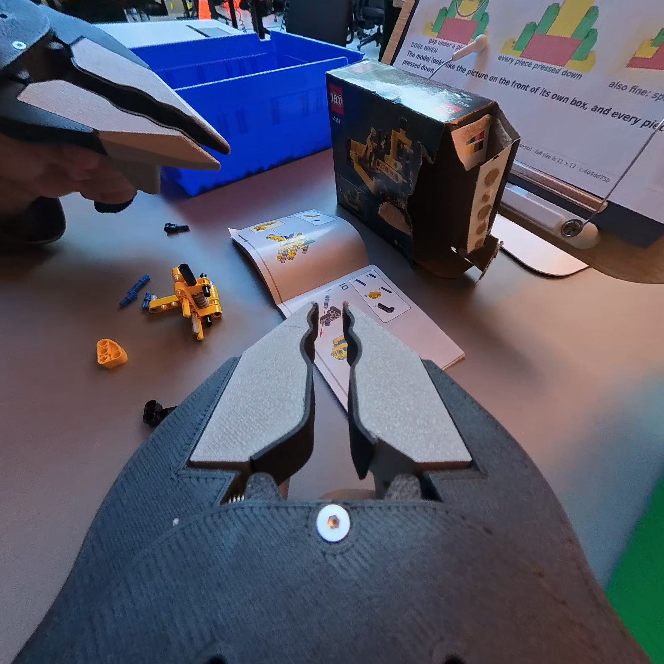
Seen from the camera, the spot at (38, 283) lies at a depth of 0.25 m.
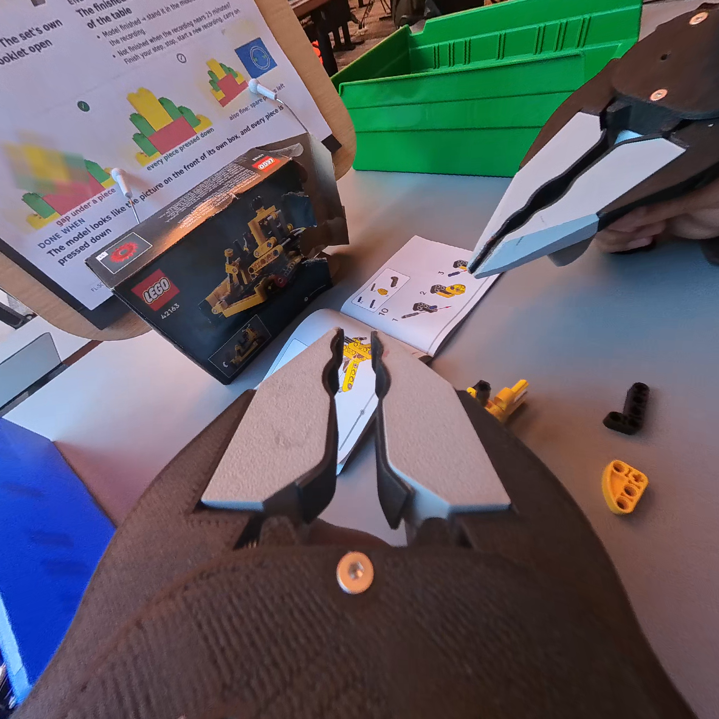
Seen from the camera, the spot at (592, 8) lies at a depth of 0.34 m.
